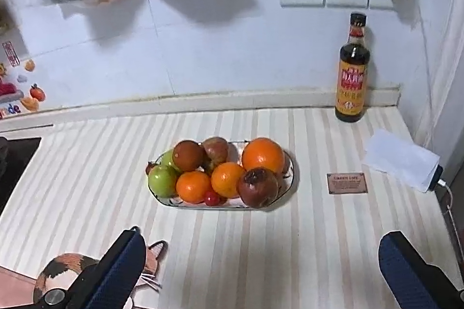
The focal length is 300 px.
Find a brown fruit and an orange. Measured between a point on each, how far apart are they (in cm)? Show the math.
Brown fruit: at (259, 187), depth ~ 45.3 cm
Orange: at (227, 173), depth ~ 49.9 cm
Offset in the image plane ~ 5.6 cm
Depth offset = 49.9 - 45.3 = 4.6 cm
Straight-line distance = sqrt(offset in the image plane**2 + depth offset**2) = sqrt(5.6**2 + 4.6**2) = 7.2 cm
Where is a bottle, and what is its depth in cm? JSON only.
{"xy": [355, 56], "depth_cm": 55.0}
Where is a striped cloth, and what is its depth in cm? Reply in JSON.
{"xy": [304, 259], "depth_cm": 45.0}
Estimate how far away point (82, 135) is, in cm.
70.4
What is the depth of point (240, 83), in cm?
68.5
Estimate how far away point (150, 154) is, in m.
0.636
